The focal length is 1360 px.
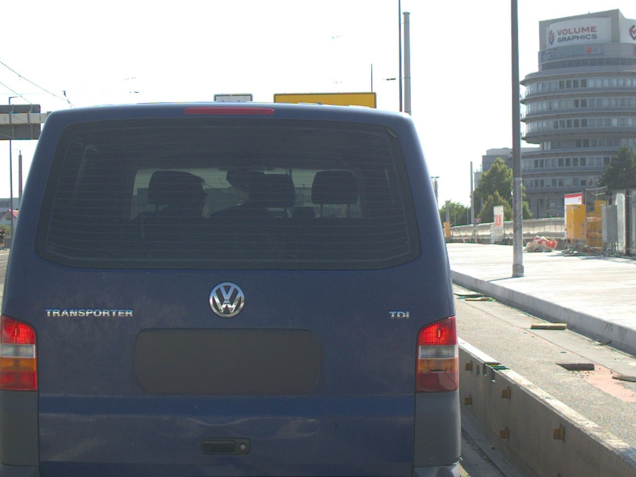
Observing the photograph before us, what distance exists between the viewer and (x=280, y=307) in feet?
16.5

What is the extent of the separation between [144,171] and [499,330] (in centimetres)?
1346

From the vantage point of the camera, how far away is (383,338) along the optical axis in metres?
5.07

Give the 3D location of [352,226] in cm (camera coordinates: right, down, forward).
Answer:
(13, -5, 512)

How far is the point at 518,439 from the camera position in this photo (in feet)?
26.8

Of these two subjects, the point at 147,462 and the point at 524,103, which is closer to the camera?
the point at 147,462

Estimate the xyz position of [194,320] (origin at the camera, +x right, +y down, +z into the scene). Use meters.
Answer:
(-0.45, 0.30, 5.00)

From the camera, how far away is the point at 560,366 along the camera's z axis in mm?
13857

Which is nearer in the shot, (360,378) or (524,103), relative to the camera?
(360,378)

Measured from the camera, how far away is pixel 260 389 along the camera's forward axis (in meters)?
5.02

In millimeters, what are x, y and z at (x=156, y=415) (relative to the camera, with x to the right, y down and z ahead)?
(-592, 649, 5002)

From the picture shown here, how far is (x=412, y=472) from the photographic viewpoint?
507cm

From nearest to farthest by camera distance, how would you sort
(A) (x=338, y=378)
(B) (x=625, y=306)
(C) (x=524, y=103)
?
(A) (x=338, y=378) → (B) (x=625, y=306) → (C) (x=524, y=103)

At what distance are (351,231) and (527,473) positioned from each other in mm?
3327

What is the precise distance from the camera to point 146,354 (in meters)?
5.04

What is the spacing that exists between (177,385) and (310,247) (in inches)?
28.3

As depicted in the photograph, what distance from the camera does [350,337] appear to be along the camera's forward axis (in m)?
5.01

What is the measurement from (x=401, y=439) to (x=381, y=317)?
0.45 m

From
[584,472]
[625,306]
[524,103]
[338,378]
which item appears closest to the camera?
[338,378]

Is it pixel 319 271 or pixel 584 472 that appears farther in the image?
pixel 584 472

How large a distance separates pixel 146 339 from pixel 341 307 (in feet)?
2.38

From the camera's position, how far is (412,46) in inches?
2354

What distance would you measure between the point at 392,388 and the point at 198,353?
2.38 ft
